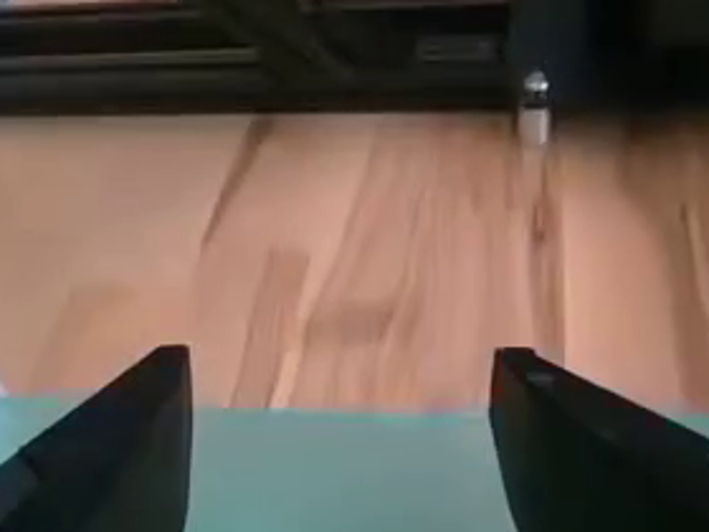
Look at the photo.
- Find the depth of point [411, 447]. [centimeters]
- Its depth is about 23.5 centimeters.
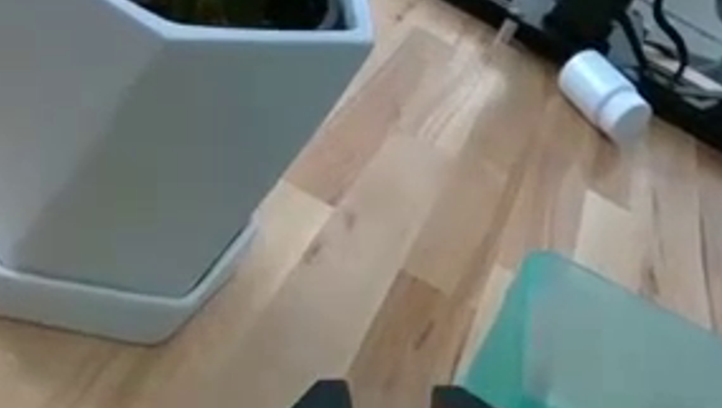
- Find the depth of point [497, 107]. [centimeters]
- Its depth is about 62.2 centimeters.
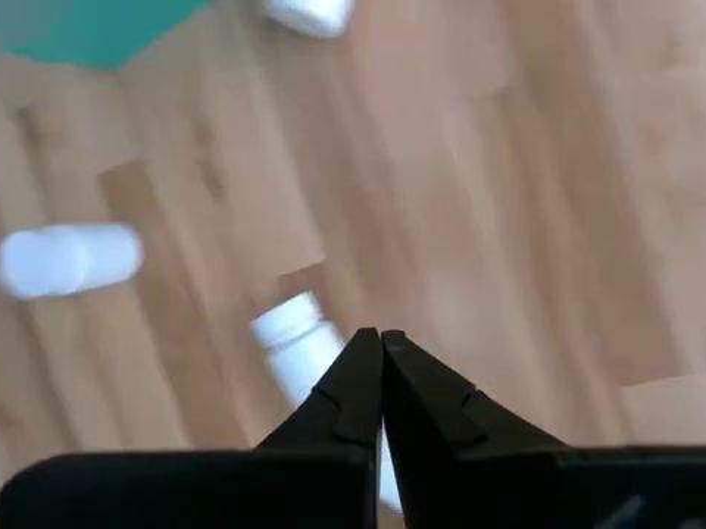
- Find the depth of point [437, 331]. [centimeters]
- Its depth is about 27.6 centimeters.
